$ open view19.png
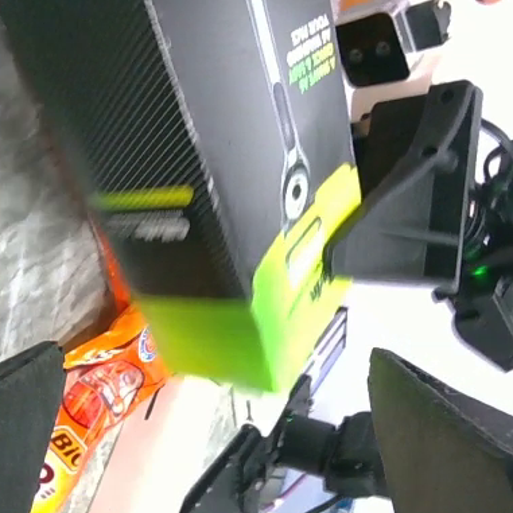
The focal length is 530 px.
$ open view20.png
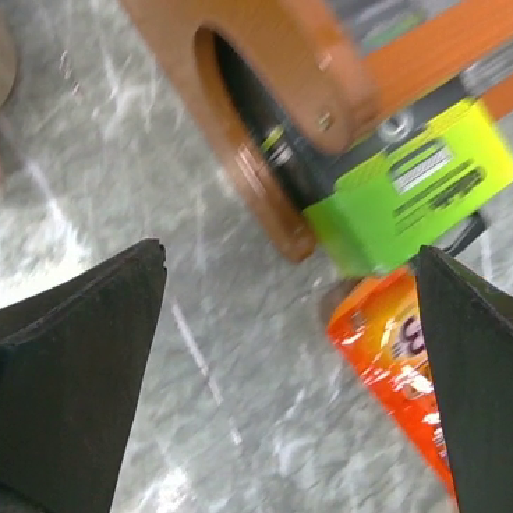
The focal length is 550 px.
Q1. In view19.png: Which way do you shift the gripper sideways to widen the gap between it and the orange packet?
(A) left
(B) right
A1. B

